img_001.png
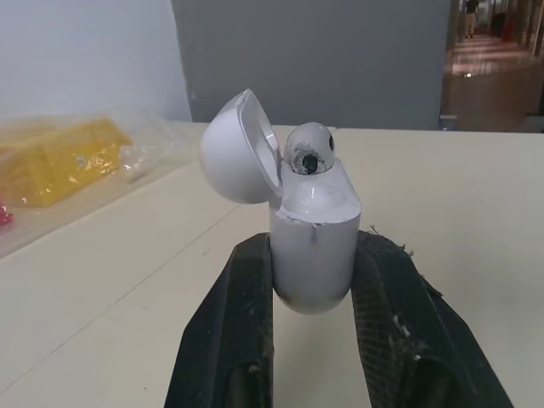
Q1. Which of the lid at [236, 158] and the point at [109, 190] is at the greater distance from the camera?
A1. the point at [109, 190]

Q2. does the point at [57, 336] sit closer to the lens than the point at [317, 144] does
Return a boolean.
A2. false

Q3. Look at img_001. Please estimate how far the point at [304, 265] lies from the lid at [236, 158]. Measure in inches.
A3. 1.0 in

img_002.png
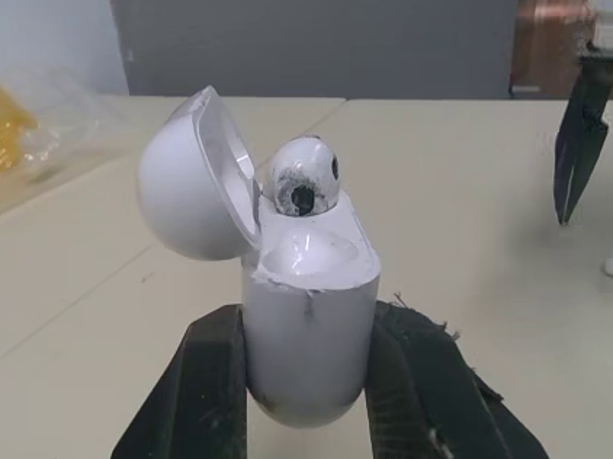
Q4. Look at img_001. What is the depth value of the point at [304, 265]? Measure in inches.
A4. 3.1 in

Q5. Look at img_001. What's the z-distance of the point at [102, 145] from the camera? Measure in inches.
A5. 20.2 in

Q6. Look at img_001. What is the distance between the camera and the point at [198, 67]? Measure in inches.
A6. 34.7 in

